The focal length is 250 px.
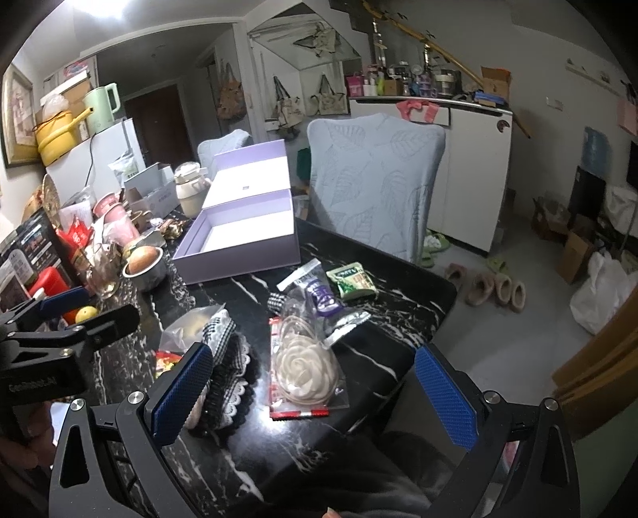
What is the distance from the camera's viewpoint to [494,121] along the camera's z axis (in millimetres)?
903

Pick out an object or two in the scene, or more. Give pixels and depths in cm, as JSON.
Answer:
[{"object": "checkered cloth", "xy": [227, 351], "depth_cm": 25.1}]

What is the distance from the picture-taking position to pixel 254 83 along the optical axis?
162.2cm

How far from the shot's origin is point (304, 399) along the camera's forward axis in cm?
21.5

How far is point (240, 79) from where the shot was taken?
159.3 cm

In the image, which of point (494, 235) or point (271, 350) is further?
point (494, 235)

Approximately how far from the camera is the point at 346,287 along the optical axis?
331 millimetres

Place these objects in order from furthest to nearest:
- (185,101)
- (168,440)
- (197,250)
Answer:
1. (185,101)
2. (197,250)
3. (168,440)

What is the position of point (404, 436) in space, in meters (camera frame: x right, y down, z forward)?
(0.180, 0.327, 0.384)

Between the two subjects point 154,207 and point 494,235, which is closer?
point 154,207

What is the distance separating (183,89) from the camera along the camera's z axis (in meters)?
2.60

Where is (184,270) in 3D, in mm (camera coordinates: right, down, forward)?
(-229, -3, 390)

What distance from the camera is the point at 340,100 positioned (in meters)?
2.20

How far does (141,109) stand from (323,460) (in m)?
4.28

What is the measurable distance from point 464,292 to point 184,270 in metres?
1.40

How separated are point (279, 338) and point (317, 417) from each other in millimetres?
100

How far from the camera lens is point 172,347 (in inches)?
9.77

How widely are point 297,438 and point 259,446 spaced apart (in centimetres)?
3.9
